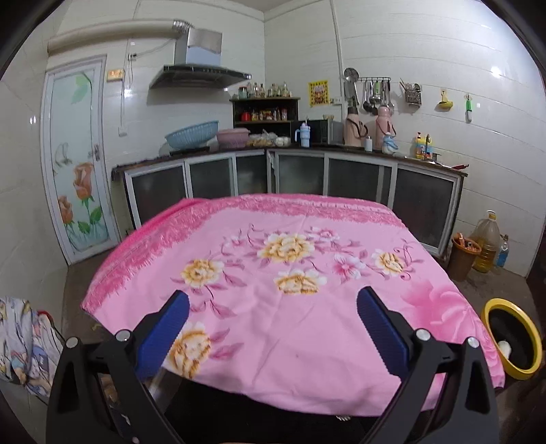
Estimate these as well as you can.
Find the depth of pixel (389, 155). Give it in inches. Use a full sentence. Pixel (389, 155) has a depth from the camera of 48.5 inches.
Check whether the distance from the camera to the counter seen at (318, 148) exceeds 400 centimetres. No
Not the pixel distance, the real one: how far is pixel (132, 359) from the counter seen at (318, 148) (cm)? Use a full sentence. Pixel (132, 359) and the counter seen at (318, 148) are 180.3 centimetres apart.
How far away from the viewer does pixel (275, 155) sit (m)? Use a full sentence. Pixel (275, 155) lies at roughly 1.993 metres from the camera.
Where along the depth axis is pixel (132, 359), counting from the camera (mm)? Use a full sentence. From the viewpoint of this photo, pixel (132, 359) is 54 millimetres away.
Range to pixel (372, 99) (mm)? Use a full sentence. Relative to the camera, pixel (372, 99) sits at a depth of 1555 millimetres.
